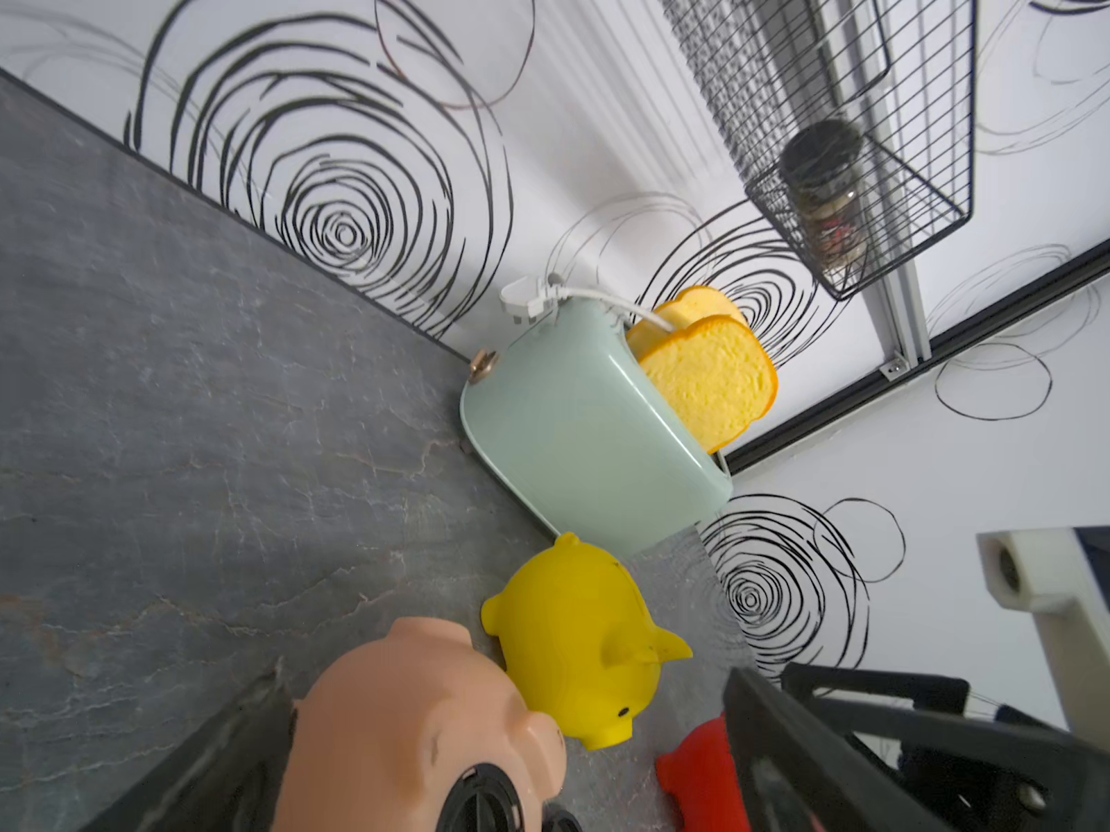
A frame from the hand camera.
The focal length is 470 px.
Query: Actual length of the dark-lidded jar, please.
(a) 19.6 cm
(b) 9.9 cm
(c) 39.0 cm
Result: b
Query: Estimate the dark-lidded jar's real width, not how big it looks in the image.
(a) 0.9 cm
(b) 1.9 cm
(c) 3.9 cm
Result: c
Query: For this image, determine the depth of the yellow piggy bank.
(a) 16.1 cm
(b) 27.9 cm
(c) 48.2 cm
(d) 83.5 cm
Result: b
